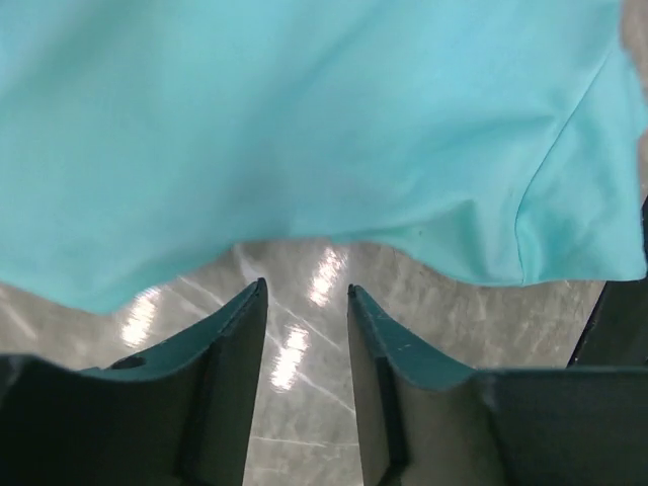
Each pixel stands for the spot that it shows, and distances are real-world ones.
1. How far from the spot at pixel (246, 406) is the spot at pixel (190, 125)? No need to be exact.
15 centimetres
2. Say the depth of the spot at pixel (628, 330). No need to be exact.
32 centimetres
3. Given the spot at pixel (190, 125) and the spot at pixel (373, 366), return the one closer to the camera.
the spot at pixel (373, 366)
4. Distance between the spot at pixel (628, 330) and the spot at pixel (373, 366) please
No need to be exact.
35 centimetres
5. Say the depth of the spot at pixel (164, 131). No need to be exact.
20 centimetres
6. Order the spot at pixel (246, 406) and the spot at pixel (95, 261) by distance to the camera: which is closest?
the spot at pixel (246, 406)
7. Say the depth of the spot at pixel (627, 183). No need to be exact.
24 centimetres
